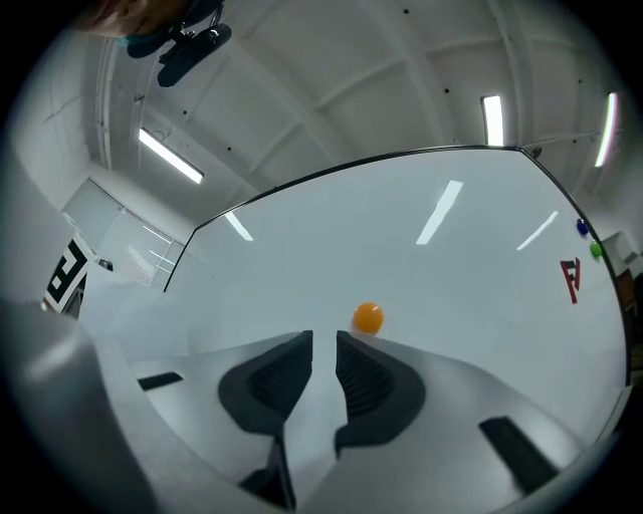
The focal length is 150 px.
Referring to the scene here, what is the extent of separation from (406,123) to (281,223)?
264.1 centimetres

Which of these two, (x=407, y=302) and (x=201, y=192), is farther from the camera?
(x=201, y=192)

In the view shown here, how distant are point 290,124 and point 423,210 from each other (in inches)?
103.93

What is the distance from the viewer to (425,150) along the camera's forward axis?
271 mm

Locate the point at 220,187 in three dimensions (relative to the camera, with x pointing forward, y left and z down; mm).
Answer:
(2638, 2138, -1427)

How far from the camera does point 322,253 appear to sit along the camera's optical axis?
0.218 meters

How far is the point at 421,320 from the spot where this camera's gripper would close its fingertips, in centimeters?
10.2

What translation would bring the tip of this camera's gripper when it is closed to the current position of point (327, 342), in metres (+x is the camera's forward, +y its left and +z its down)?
(0.041, -0.011, 0.039)

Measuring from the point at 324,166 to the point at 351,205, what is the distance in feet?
8.750

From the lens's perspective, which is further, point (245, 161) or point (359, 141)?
point (245, 161)

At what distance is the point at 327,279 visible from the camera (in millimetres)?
191

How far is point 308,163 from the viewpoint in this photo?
7.946 feet

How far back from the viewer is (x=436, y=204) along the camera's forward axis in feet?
0.611

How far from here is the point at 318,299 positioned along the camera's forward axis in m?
0.180

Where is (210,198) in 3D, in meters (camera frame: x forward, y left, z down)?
(2.814, 2.530, -1.291)

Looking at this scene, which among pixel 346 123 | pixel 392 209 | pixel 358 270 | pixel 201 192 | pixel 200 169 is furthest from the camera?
pixel 201 192

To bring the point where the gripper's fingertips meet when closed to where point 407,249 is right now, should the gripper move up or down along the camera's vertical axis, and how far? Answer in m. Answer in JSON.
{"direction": "up", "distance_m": 0.061}

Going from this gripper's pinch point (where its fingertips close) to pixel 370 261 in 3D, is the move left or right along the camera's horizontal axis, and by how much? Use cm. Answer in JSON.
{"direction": "right", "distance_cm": 6.4}

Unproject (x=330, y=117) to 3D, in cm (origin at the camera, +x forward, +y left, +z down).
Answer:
(177.4, -9.5, -203.2)

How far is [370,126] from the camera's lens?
1815 mm

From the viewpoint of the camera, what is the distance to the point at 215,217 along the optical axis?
0.551 metres

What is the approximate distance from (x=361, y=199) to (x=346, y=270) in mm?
139

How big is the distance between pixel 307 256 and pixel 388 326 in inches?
5.66

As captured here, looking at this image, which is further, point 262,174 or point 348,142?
point 262,174

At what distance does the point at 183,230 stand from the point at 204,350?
3.413 metres

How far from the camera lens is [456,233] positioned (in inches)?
6.01

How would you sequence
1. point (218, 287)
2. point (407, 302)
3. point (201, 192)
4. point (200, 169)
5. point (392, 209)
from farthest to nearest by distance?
point (201, 192)
point (200, 169)
point (218, 287)
point (392, 209)
point (407, 302)
